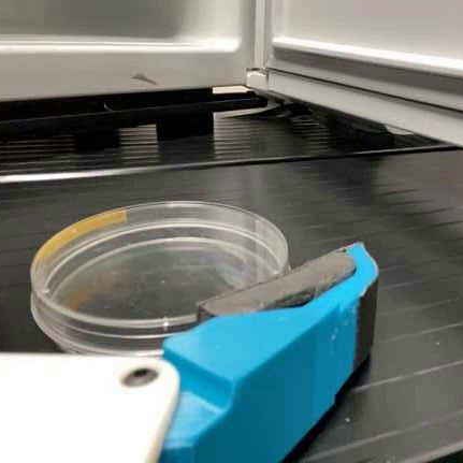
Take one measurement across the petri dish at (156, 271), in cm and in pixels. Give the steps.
Actual span ≈ 9.8 cm
Edge pixels: (30, 293), (287, 256)
Span in pixels = sqrt((287 - 30)^2 + (293 - 256)^2) = 260 px
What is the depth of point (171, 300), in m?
0.20
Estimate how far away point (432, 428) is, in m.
0.15
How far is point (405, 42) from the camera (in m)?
0.33
